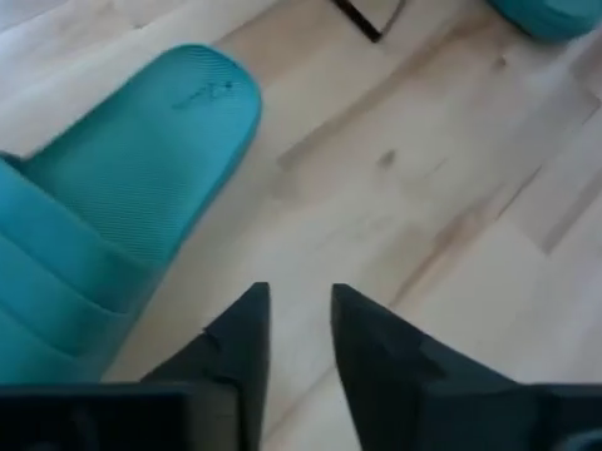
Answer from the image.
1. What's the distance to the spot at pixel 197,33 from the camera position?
30.0 cm.
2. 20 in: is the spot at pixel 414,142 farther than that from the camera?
Nope.
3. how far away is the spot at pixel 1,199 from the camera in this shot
16.0 cm.
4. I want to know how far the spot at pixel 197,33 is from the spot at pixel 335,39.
11.2 cm.
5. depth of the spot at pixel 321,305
26.2 cm.
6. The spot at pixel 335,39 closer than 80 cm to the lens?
Yep.
